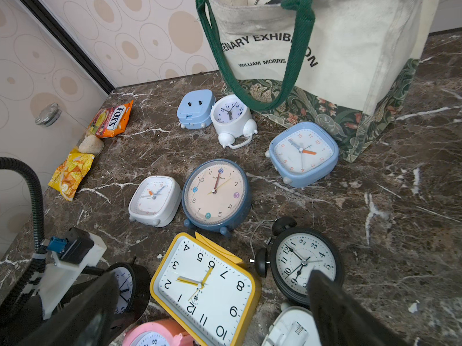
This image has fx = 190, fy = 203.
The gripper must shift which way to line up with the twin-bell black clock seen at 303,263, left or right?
right
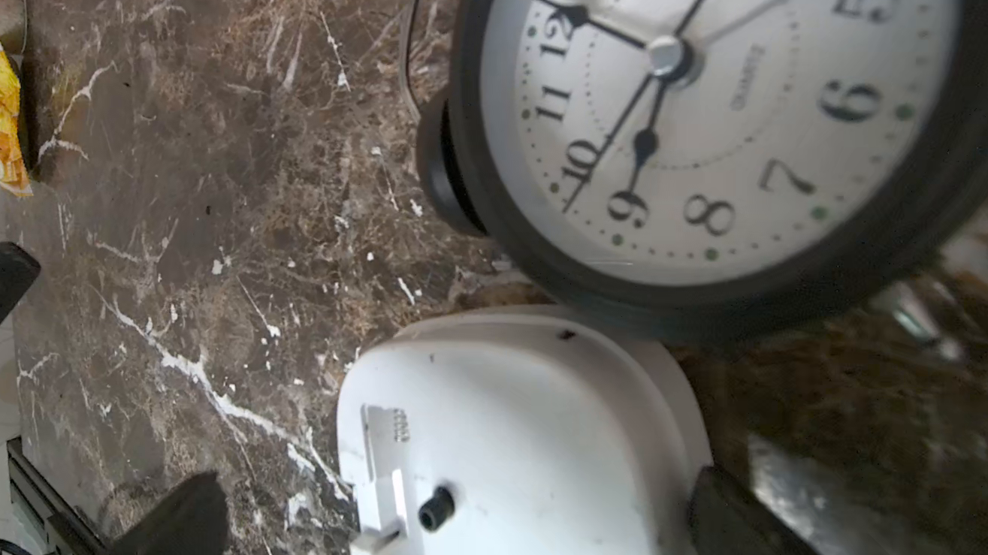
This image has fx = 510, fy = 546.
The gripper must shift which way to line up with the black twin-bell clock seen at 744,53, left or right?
right
